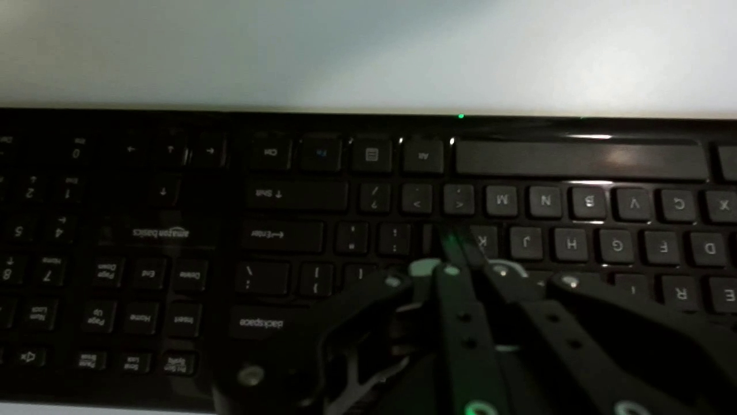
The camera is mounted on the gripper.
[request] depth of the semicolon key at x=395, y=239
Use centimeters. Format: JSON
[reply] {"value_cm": 18.7}
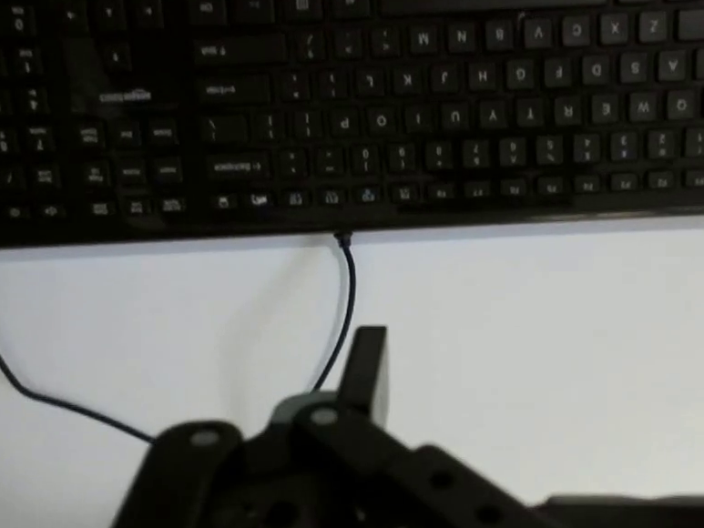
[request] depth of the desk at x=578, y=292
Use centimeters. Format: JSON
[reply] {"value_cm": 36.7}
